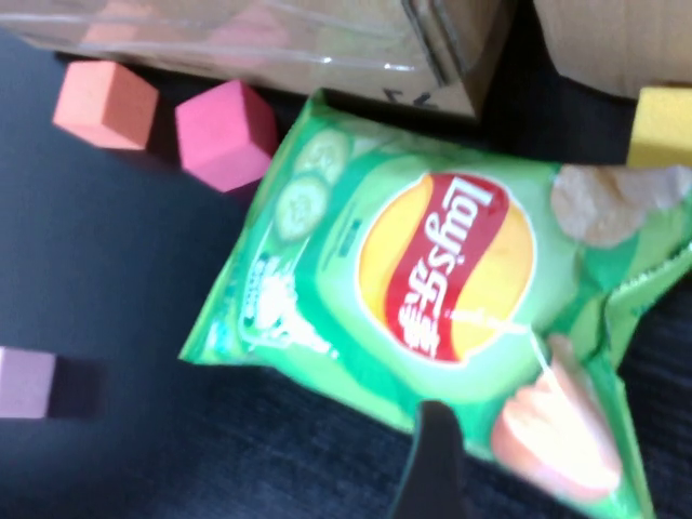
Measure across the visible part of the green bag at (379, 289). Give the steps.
Actual size ≈ 17.1 cm
Edges: (229, 259), (629, 340)
Size in pixels = sqrt((629 - 229)^2 + (340 - 259)^2) = 408 px
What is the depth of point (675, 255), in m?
0.215
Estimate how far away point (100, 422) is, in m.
0.343
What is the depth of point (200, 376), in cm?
32.7
